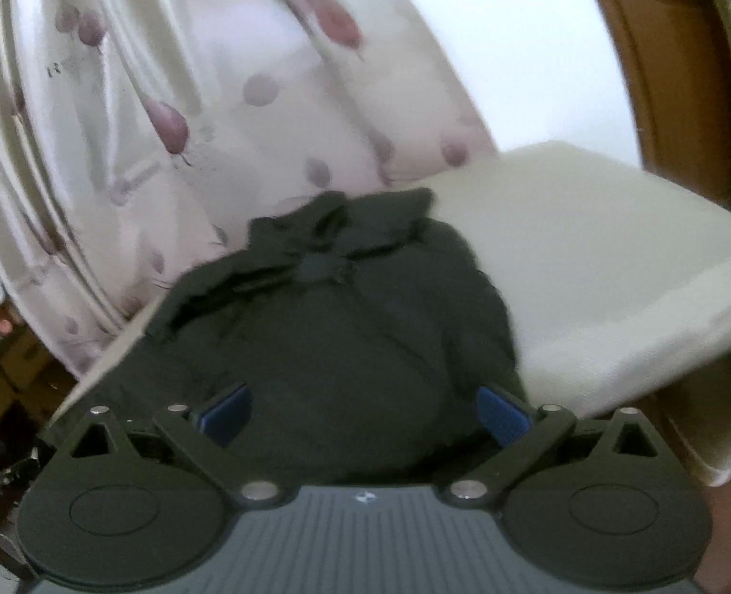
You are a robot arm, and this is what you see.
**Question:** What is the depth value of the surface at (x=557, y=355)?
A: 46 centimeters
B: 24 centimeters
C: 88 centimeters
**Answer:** B

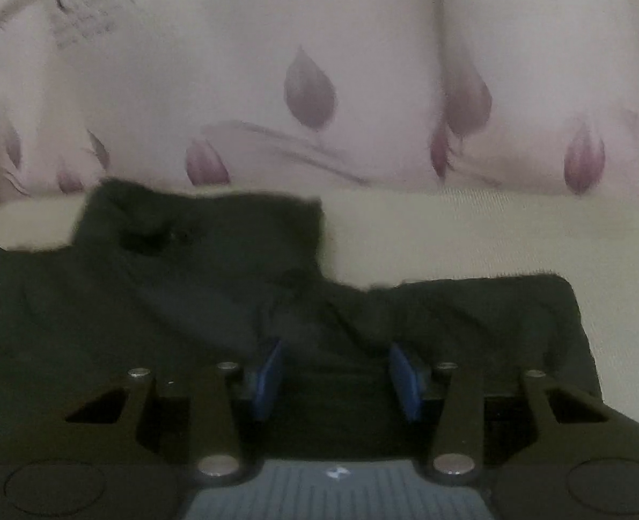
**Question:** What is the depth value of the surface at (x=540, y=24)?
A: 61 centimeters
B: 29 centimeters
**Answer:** B

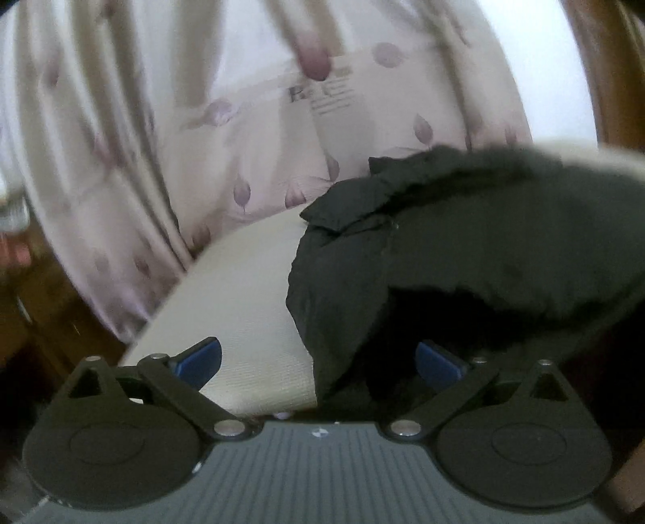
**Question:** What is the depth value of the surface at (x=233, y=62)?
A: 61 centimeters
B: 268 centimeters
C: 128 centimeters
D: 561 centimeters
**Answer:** A

